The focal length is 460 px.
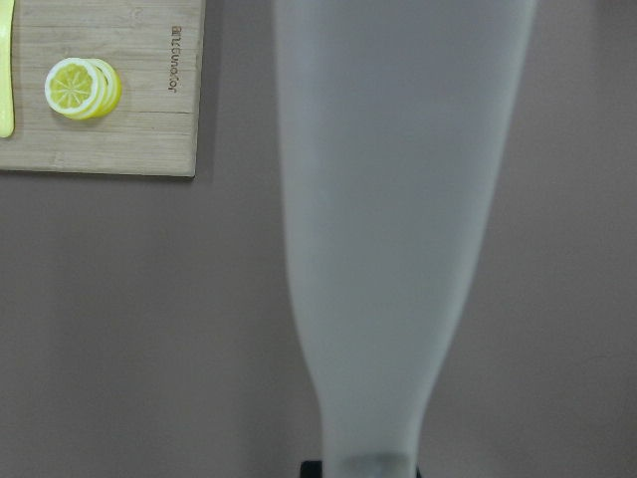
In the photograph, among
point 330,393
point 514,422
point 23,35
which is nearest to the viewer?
point 330,393

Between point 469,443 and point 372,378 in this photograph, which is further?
point 469,443

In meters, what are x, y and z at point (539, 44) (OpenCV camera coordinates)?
(0.224, -0.197, 0.467)

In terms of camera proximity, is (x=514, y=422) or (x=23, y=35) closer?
(x=514, y=422)

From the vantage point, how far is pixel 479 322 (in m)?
0.462

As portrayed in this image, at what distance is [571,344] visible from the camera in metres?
0.454

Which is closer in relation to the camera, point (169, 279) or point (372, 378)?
point (372, 378)

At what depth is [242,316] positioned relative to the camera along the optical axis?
0.480 metres

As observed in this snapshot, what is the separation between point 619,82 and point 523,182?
0.457 feet

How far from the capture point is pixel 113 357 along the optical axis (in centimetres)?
48.8

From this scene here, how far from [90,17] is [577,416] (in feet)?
2.128

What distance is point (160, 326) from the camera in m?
0.486

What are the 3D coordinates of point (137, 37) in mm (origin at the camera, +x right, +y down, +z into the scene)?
(-193, -212, 486)

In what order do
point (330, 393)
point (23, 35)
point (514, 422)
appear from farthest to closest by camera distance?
point (23, 35), point (514, 422), point (330, 393)

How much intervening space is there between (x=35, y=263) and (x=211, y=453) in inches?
10.98

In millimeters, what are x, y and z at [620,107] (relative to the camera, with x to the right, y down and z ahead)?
(301, -131, 459)

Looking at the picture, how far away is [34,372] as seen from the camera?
49.4 centimetres

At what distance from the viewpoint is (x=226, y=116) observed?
49.2 centimetres

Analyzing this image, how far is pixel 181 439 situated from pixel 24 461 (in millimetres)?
176

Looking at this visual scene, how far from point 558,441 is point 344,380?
34.5 cm

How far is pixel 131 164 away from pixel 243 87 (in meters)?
0.143

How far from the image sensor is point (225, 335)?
481 millimetres

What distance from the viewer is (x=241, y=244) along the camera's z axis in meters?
0.484
